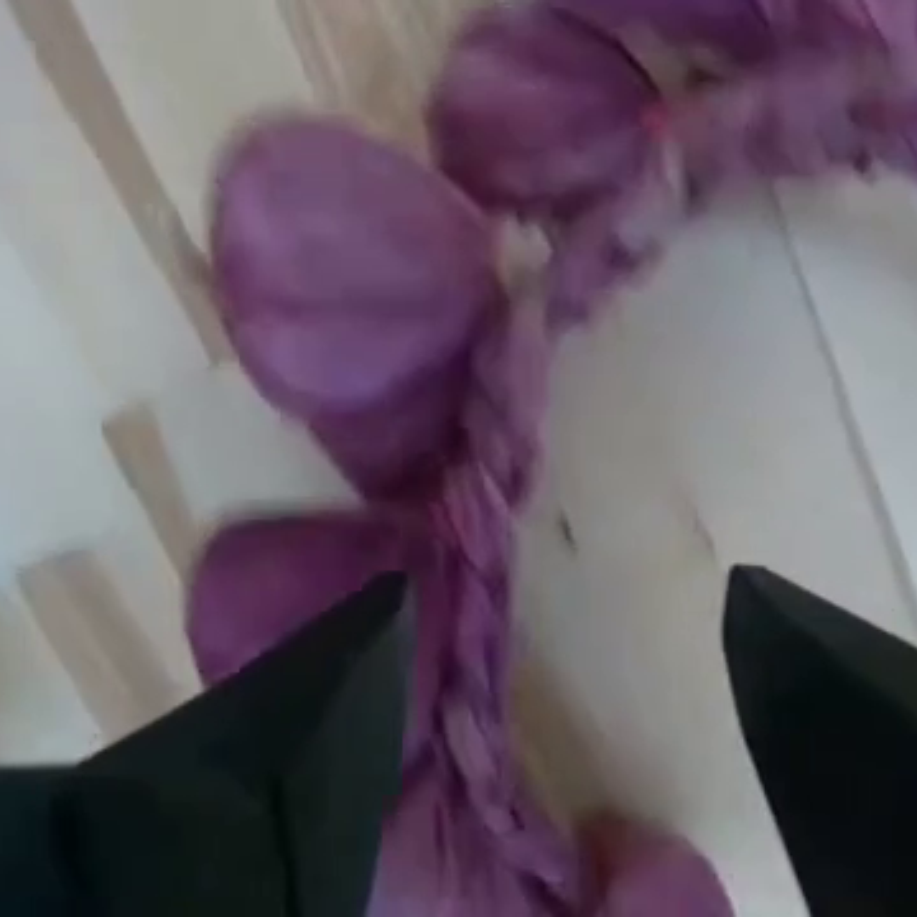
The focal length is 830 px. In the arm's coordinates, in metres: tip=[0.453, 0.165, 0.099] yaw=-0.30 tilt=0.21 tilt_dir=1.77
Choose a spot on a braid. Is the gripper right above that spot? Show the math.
Braid: at (490, 485)
Where the gripper would land: (572, 464)
Offset right in the picture ≈ -0.016 m
Offset up in the picture ≈ 0.005 m (measured in the arm's xy plane; from this camera angle, the point appears below the landing spot)
Picture right, in the arm's axes = (cos(yaw), sin(yaw)) = (cos(-0.30), sin(-0.30)) = (0.955, -0.296)
Picture up, in the arm's axes = (-sin(yaw), cos(yaw)) = (0.296, 0.955)
Move = offset right × picture right + offset up × picture up = -0.016 × (0.955, -0.296) + 0.005 × (0.296, 0.955) = (-0.014, 0.010) m
Target = tip + move = (0.453, 0.165) + (-0.014, 0.010) = (0.439, 0.175) m
Distance to move = √((-0.014)² + 0.010²) = 0.017 m
Lined up (within 0.02 m)? 0.017 < 0.02, so yes
